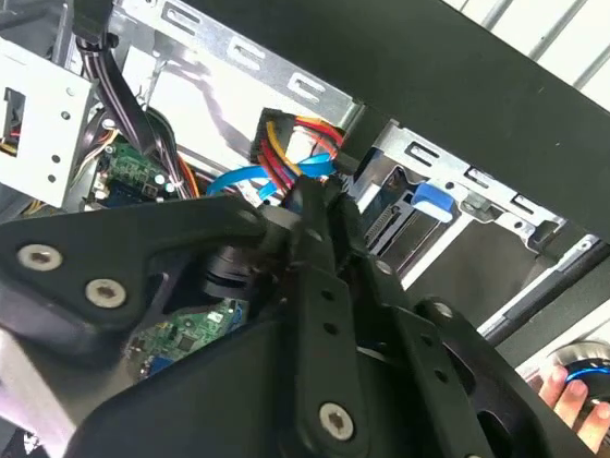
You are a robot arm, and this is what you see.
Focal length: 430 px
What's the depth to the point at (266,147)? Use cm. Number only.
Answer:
17.5
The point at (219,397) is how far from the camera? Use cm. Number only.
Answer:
6.9
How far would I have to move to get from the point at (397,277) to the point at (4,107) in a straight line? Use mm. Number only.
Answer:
154
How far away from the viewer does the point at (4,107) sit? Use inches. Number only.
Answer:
6.2
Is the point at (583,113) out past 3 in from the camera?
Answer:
yes
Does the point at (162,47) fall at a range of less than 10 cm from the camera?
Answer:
no
